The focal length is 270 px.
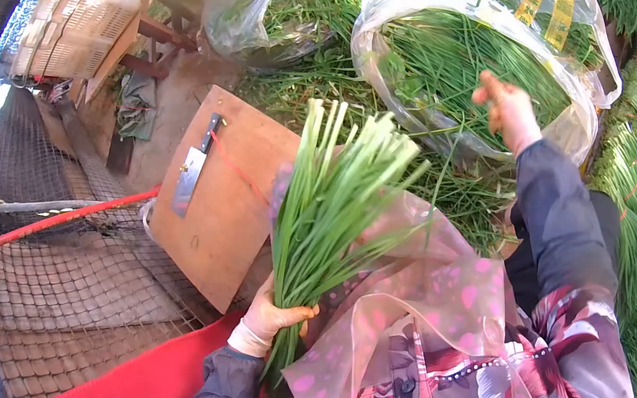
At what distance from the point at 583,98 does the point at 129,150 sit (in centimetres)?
177.3

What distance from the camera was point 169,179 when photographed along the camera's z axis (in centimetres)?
65.4

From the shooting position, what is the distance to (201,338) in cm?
49.6

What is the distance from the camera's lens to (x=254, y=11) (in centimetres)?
49.6

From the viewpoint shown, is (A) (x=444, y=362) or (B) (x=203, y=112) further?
(B) (x=203, y=112)

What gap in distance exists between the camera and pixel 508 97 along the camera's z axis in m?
0.266

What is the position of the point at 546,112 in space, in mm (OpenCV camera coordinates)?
(542, -229, 453)

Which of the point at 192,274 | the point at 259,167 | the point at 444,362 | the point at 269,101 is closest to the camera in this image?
the point at 444,362

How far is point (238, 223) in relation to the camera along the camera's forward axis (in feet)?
1.876

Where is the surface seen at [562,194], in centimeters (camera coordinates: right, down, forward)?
(26.4, -1.2, 20.3)

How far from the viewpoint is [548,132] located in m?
0.446

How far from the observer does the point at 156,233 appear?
2.222 ft

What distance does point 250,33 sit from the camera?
1.663 ft

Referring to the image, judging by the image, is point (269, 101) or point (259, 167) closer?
point (259, 167)

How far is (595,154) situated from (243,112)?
104.1cm

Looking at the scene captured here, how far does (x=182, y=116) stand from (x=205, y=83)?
0.563 ft

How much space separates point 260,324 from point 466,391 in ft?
0.826

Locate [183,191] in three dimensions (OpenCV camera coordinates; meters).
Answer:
(-0.344, -0.023, 0.620)

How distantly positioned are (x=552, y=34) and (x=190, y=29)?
1.501 metres

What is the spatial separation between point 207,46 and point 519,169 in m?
0.804

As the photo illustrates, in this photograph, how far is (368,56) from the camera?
0.539 meters

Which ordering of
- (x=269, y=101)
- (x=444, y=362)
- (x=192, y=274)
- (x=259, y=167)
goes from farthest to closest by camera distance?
(x=269, y=101) → (x=192, y=274) → (x=259, y=167) → (x=444, y=362)
